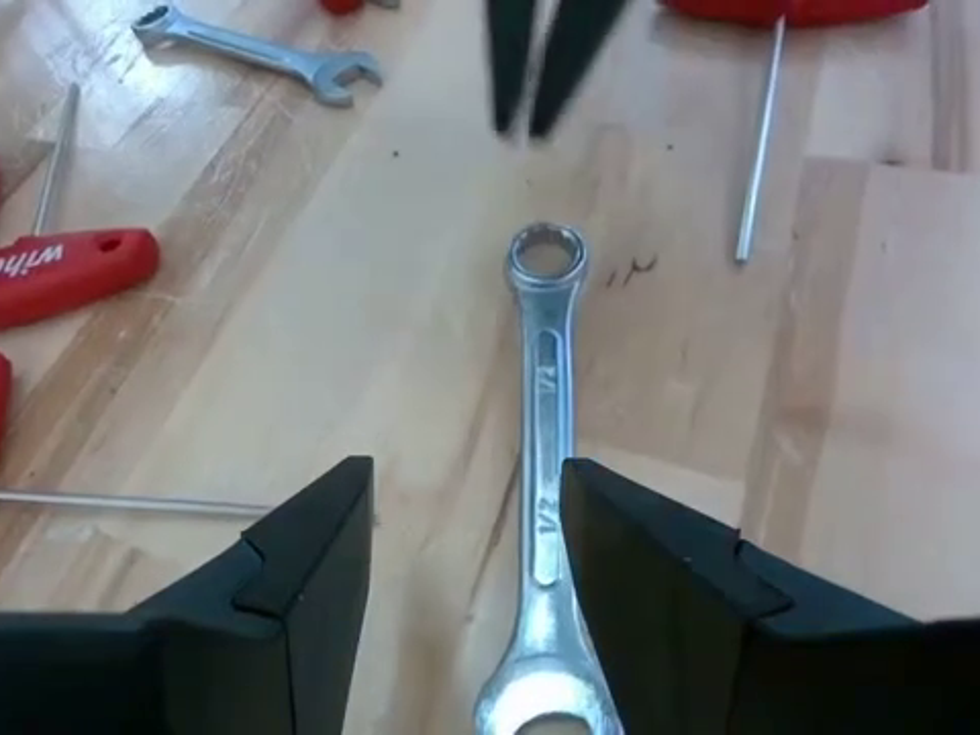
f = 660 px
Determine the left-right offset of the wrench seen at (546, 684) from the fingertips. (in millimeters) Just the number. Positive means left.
-16
